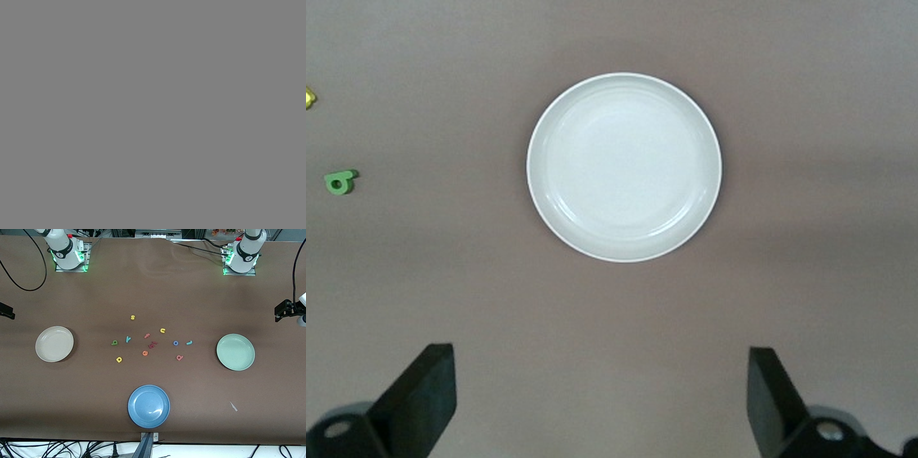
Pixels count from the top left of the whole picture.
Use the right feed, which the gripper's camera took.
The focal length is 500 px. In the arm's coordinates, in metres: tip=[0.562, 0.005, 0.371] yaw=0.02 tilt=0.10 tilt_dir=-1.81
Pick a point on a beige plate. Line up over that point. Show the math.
Beige plate: pixel (623, 166)
Where the gripper would land: (633, 159)
Error right in the picture ≈ -0.011 m
Error up in the picture ≈ -0.007 m
Picture right, in the arm's axes = (cos(yaw), sin(yaw)) = (cos(0.02), sin(0.02)) = (1.000, 0.020)
Picture up, in the arm's axes = (-sin(yaw), cos(yaw)) = (-0.020, 1.000)
Move = error right × picture right + error up × picture up = -0.011 × (1.000, 0.020) + (-0.007) × (-0.020, 1.000) = (-0.011, -0.007) m
New position = tip + move = (0.562, 0.005) + (-0.011, -0.007) = (0.551, -0.002) m
Length of the move = √((-0.011)² + (-0.007)²) = 0.013 m
Already lined up (within 0.02 m)? 0.013 < 0.02, so yes
